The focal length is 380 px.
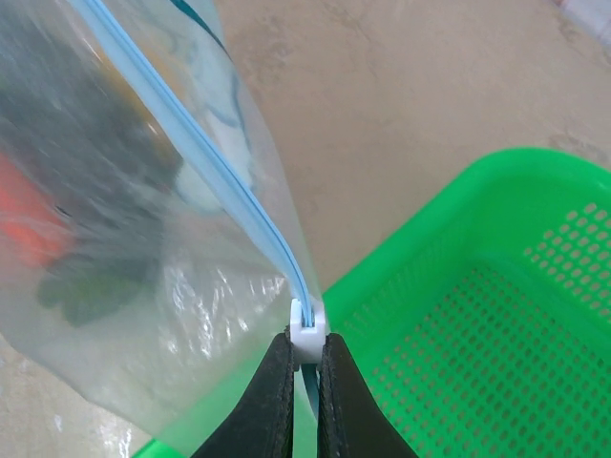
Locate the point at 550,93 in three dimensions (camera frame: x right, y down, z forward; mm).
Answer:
(271, -147, 409)

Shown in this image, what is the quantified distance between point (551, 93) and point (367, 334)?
1.156 feet

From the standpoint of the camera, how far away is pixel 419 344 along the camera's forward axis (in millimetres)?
281

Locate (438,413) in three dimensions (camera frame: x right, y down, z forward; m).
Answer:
(0.094, 0.130, 0.260)

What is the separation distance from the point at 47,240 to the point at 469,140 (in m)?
0.384

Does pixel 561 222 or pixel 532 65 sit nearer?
pixel 561 222

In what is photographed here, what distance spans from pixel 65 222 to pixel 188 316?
0.118 m

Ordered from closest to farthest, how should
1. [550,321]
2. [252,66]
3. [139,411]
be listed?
[139,411]
[550,321]
[252,66]

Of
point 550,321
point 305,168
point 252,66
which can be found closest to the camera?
point 550,321

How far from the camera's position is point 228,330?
26.3 centimetres

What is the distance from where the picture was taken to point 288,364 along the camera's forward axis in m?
0.077

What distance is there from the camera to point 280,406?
62 mm

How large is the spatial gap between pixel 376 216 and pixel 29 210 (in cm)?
27.7

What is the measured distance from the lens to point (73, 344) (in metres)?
0.271

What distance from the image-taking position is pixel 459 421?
257 millimetres

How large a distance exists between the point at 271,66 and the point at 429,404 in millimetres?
370

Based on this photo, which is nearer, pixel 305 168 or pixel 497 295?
pixel 497 295

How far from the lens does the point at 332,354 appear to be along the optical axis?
79 millimetres

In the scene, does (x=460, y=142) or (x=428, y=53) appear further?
(x=428, y=53)

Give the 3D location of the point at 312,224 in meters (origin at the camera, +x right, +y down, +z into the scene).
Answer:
(0.008, -0.002, 0.333)

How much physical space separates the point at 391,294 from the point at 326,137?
0.641 ft

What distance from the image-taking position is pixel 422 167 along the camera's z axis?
1.186 feet

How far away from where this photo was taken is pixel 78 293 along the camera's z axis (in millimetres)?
274
